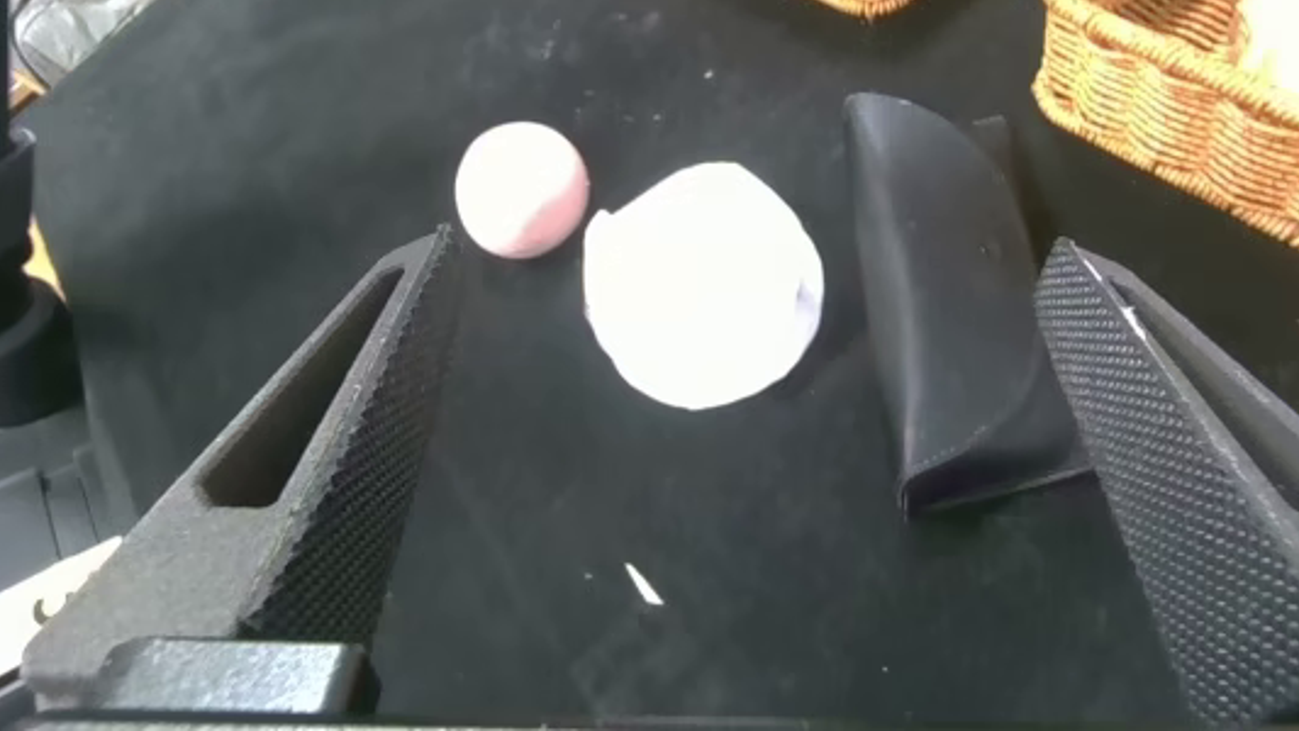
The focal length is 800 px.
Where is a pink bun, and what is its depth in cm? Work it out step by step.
Pixel: (520, 188)
Edge pixels: (521, 123), (521, 259)
Size in pixels = 259 - 123 = 136 px
Actual size ≈ 6.9 cm
Depth = focal length × actual size / size in pixels = 800 × 6.9 / 136 = 40.6 cm
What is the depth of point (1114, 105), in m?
0.316
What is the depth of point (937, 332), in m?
0.288
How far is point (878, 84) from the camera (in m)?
0.393
